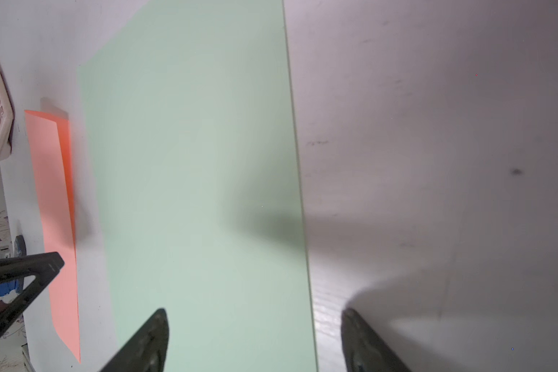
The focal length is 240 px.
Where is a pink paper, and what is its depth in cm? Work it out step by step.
Pixel: (42, 129)
Endpoints: (45, 117), (77, 360)
Span in pixels = sqrt((77 - 45)^2 + (360 - 117)^2) = 245 px
Real span ≈ 30.1 cm
Depth = focal length * real span / span in pixels = 240 * 30.1 / 245 = 29.5 cm
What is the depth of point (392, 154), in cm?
8.2
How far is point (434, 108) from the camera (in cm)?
7.4
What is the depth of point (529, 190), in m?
0.06
